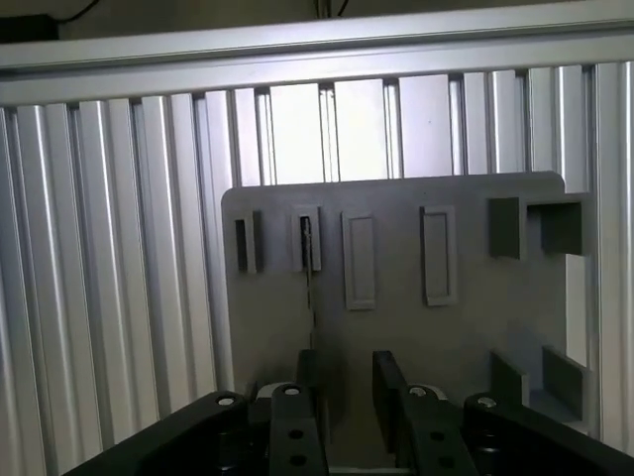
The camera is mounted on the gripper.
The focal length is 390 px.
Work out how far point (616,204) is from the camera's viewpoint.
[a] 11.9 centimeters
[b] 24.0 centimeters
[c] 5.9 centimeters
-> [b]
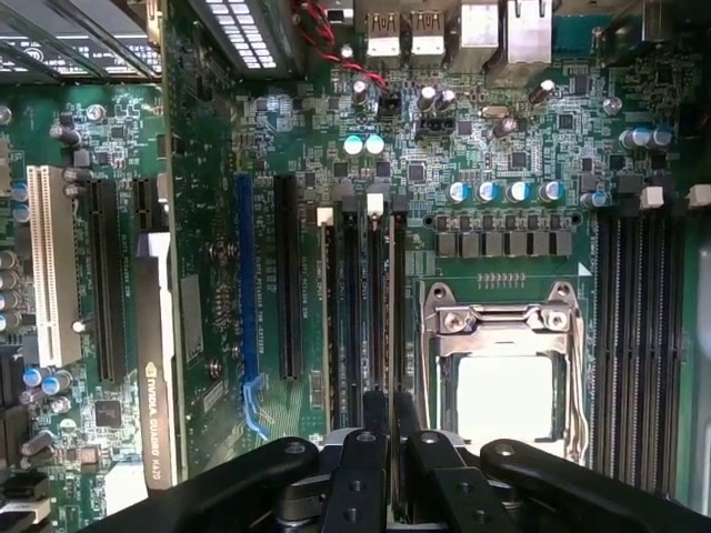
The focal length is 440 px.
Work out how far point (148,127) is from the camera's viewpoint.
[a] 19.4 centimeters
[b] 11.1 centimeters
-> [a]
